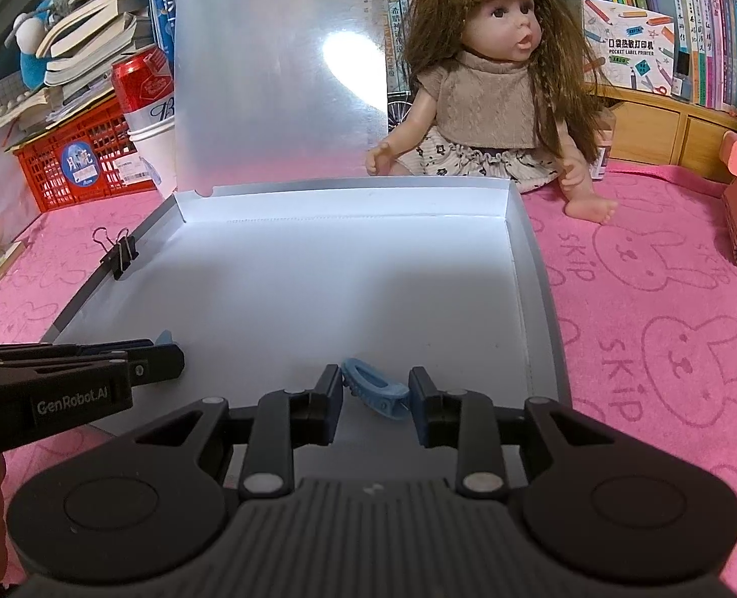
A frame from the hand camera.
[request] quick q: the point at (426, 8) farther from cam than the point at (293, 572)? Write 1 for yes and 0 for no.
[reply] 1
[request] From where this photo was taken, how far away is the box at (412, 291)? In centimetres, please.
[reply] 22.8 cm.
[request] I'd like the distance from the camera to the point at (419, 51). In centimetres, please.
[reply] 27.1 cm.
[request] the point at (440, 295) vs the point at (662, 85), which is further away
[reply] The point at (662, 85) is farther.
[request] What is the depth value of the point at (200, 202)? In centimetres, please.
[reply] 31.9 cm.
